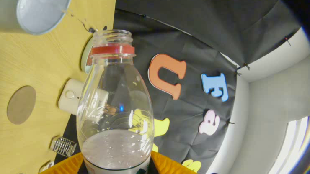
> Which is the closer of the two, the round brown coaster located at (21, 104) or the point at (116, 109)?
the point at (116, 109)
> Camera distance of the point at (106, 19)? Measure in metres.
0.637 metres
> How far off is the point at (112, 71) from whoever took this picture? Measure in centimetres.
9.0 centimetres
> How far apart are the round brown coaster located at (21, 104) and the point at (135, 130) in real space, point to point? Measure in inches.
12.8 inches
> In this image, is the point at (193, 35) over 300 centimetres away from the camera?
no
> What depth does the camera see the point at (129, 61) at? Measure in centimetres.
9.8 centimetres
